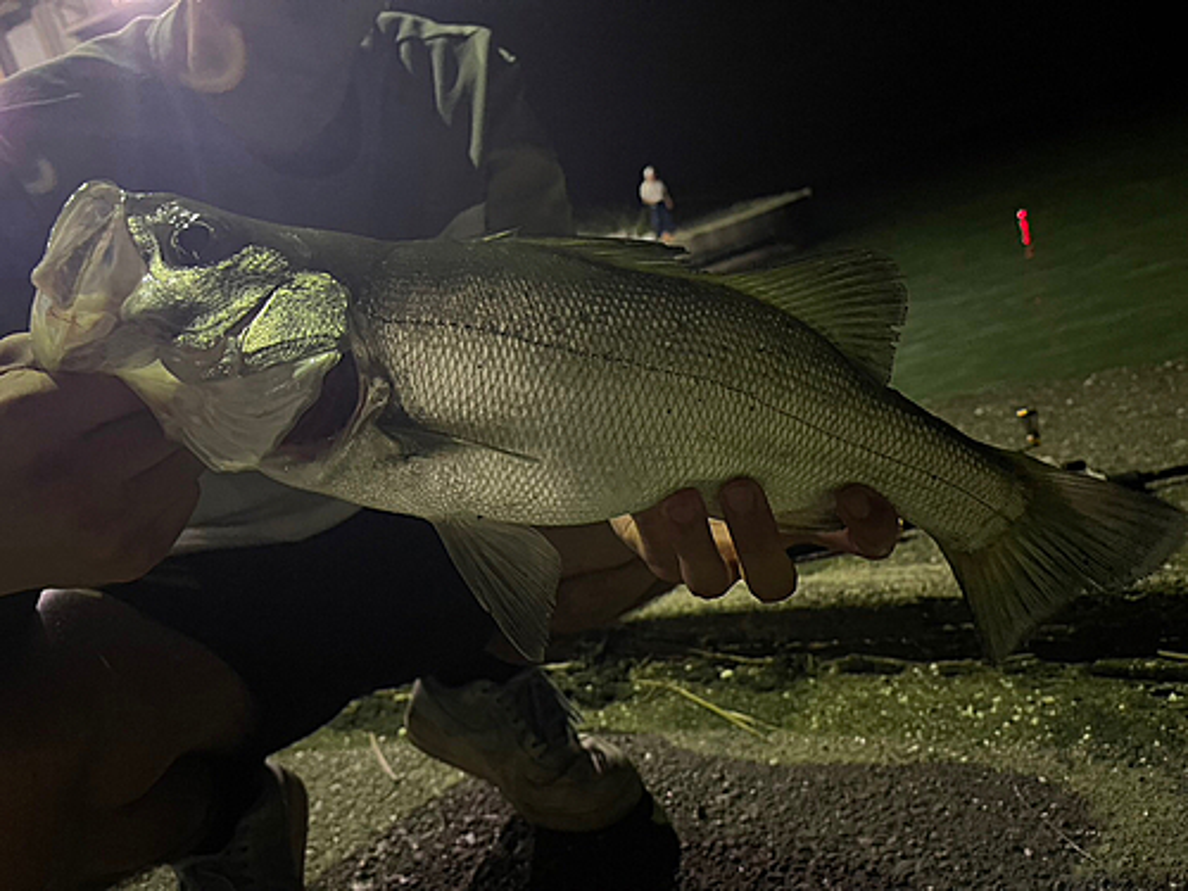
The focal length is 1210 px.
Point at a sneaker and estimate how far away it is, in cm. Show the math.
Location: (526, 749)
Opposite edges: (414, 692), (633, 806)
Size in the image = sqrt((633 - 414)^2 + (806 - 692)^2) = 247 px
Real size ≈ 25.0 cm
Depth = focal length * real size / size in the image = 1210 * 25.0 / 247 = 122.5 cm
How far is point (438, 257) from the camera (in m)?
0.899
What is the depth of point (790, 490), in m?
0.941
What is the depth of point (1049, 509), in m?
0.916
